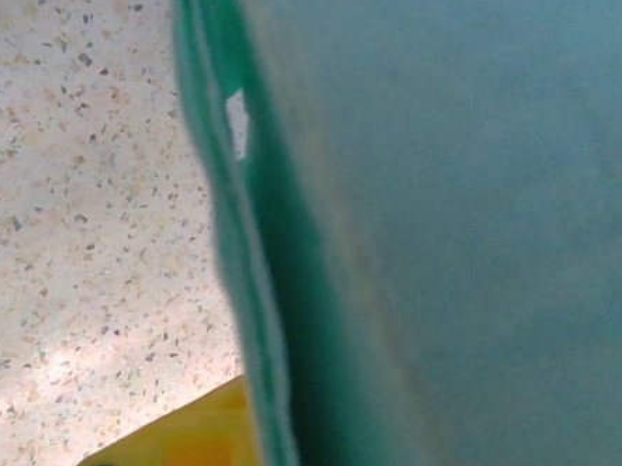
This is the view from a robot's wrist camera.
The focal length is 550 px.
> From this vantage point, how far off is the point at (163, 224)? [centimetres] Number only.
21
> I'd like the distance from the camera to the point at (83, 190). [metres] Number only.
0.18
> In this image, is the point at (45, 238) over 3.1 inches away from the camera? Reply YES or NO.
YES
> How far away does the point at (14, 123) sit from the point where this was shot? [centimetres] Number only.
16
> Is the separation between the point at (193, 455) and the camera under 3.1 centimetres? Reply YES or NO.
NO
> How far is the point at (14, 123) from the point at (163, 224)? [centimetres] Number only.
7
